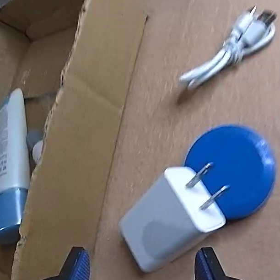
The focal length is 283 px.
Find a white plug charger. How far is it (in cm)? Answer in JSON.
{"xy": [171, 225], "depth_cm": 12.8}
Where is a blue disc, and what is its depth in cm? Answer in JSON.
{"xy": [236, 175], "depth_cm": 13.7}
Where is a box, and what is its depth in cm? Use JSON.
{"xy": [89, 102], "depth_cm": 15.6}
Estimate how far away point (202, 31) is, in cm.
17.7
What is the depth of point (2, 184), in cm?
19.2
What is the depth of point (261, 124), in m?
0.147
